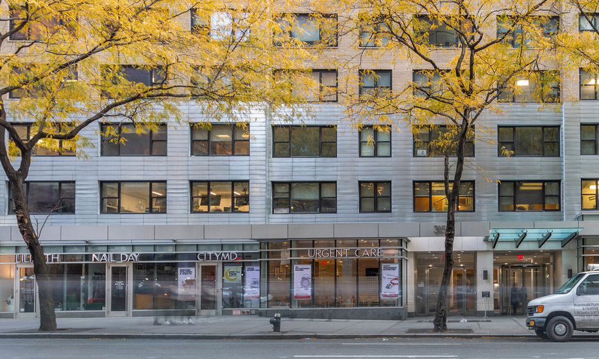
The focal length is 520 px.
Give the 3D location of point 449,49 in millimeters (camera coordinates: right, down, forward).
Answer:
(6746, -5851, 23594)

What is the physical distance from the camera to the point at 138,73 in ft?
78.3

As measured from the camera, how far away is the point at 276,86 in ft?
51.6

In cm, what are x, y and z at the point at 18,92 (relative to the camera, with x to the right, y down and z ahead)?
(-1008, -311, 1877)

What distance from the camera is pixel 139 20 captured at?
556 inches

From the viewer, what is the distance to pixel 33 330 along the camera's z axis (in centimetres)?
1706

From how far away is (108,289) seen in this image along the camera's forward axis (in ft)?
76.5

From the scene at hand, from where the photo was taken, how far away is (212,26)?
71.5ft

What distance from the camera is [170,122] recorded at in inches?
927

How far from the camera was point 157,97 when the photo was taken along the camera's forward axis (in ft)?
54.4

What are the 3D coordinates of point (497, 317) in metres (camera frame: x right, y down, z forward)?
(8.42, 5.86, 22.20)

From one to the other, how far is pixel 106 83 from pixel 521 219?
18.0m

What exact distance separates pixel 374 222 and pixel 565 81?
34.7ft

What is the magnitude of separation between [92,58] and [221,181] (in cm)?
926

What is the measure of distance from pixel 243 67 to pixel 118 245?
469 inches

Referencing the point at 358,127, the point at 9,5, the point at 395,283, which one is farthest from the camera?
the point at 395,283

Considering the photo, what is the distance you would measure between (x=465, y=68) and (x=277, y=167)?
9.24 m

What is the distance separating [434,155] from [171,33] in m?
12.9

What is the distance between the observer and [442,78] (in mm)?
16312

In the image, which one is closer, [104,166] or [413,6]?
[413,6]

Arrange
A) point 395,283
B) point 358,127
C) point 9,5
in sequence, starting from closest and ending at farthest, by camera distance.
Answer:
point 9,5 → point 358,127 → point 395,283

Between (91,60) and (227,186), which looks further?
(227,186)
